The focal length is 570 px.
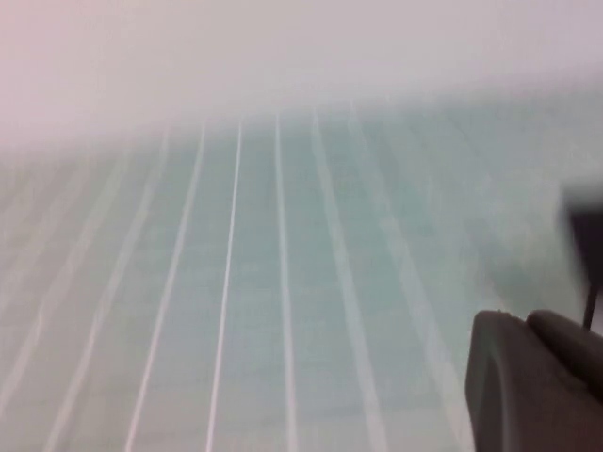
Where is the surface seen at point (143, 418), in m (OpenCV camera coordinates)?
(-0.098, 0.118, 0.365)

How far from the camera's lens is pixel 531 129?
0.683m

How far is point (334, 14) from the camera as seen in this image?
657 mm

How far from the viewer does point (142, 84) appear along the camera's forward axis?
2.203 feet

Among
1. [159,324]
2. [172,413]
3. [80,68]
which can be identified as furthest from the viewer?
[80,68]

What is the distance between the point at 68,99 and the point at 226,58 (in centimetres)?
19.2

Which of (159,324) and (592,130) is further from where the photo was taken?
(592,130)

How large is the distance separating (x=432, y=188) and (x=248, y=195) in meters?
0.200

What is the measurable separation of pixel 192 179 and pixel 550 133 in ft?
1.396

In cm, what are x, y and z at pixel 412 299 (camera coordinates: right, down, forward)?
(8.8, 5.1, 43.7)

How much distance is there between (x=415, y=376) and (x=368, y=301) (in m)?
0.086

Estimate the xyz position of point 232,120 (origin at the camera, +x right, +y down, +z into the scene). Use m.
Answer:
(-0.081, -0.142, 0.707)

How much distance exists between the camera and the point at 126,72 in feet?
2.181

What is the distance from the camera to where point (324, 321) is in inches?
16.85

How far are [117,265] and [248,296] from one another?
149 mm

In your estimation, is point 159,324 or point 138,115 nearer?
point 159,324

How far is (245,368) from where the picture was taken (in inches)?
15.50

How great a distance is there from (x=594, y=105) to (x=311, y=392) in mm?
567

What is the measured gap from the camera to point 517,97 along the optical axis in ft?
2.456

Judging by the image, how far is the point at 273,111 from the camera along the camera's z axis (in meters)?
0.702

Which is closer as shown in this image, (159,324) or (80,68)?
(159,324)

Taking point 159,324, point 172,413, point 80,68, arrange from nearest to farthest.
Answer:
1. point 172,413
2. point 159,324
3. point 80,68

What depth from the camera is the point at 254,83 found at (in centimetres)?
68.2
